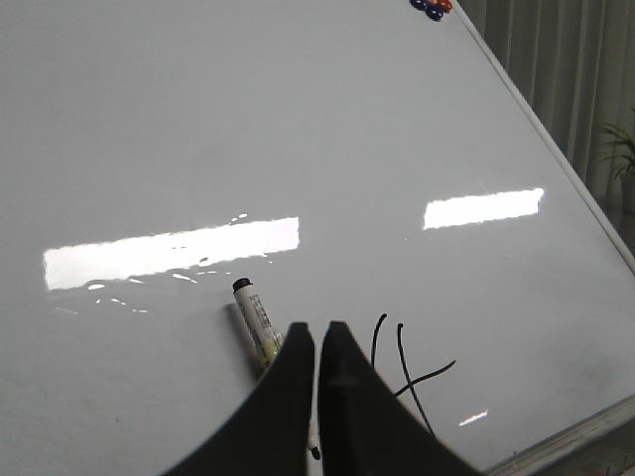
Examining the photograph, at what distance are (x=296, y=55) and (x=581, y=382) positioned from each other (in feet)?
1.401

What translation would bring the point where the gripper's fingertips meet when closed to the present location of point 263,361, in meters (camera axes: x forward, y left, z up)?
(0.215, 0.037, -0.064)

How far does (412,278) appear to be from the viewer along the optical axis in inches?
16.88

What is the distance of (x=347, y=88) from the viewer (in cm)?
54.1

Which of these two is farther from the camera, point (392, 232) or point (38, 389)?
point (392, 232)

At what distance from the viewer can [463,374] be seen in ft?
1.300

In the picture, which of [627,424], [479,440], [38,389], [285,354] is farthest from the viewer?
[627,424]

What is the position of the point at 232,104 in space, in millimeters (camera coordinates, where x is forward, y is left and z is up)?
(459, 80, 106)

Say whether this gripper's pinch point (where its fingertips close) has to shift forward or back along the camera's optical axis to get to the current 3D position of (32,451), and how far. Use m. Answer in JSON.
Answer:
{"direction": "forward", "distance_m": 0.145}

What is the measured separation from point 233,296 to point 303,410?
0.297 metres

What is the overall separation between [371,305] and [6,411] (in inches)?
9.90

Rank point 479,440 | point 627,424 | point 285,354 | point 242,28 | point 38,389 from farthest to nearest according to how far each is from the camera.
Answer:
1. point 242,28
2. point 627,424
3. point 479,440
4. point 38,389
5. point 285,354

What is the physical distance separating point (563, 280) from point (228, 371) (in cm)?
36.3

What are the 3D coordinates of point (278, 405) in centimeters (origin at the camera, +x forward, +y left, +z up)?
(7.8, 0.6, -3.0)

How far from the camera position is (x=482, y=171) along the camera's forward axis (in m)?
0.556

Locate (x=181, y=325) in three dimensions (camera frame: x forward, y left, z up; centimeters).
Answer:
(33.9, 9.5, -7.4)

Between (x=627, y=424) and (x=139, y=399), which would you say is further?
(x=627, y=424)

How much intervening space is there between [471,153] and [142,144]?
1.191 feet

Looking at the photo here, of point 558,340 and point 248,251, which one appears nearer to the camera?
point 248,251

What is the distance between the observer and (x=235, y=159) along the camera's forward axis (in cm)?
42.7

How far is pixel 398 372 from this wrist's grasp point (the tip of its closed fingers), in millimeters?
285

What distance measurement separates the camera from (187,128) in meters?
0.422

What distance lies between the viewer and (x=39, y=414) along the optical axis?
273mm

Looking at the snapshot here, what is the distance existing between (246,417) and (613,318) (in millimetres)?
544

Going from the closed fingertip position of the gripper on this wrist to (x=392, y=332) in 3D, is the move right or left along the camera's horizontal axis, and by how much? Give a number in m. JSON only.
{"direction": "right", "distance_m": 0.060}

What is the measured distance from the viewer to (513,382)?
0.413 meters

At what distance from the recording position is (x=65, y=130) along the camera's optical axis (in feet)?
1.218
